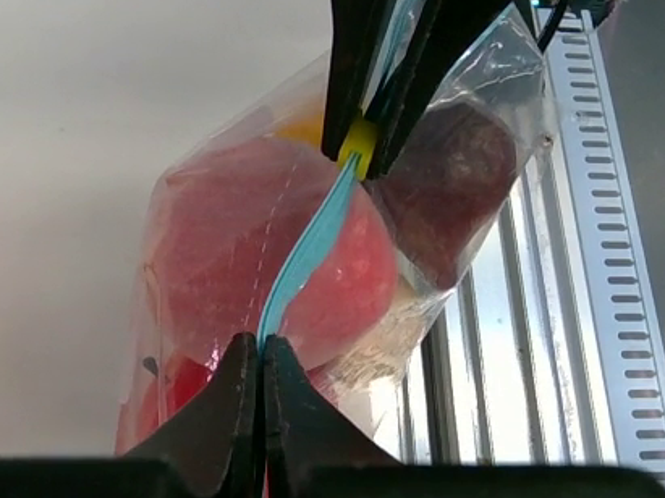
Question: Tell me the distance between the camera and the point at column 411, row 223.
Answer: around 7.8 inches

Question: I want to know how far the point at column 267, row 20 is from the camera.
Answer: around 16.0 inches

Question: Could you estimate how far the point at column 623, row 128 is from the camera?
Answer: around 16.8 inches

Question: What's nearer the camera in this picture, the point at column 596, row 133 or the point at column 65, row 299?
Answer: the point at column 65, row 299

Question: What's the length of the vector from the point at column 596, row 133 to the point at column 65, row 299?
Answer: around 13.4 inches

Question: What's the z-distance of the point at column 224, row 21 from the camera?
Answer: around 15.8 inches

